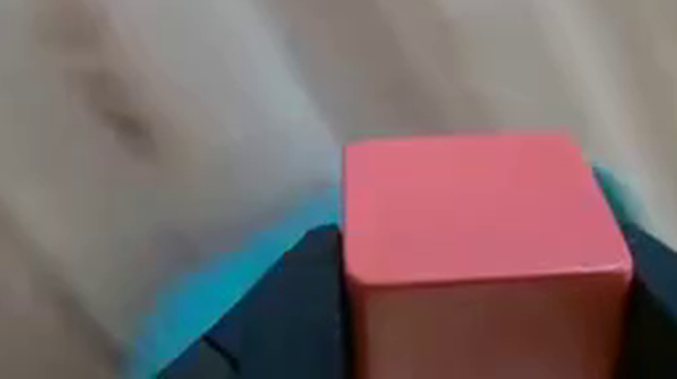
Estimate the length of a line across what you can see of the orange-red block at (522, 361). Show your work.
Physical size ≈ 2.7 cm
Edges: (357, 361), (614, 361)
Apparent size = 614 - 357 = 257 px
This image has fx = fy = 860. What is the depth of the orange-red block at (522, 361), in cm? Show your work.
Distance from the camera = focal length × physical size / apparent size = 860 × 2.7 / 257 = 9.0 cm
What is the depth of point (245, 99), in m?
0.26
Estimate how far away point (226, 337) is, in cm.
7.5
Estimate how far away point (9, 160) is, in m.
0.24
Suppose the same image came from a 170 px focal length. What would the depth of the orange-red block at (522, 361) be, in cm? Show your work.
Distance from the camera = focal length × physical size / apparent size = 170 × 2.7 / 257 = 1.8 cm
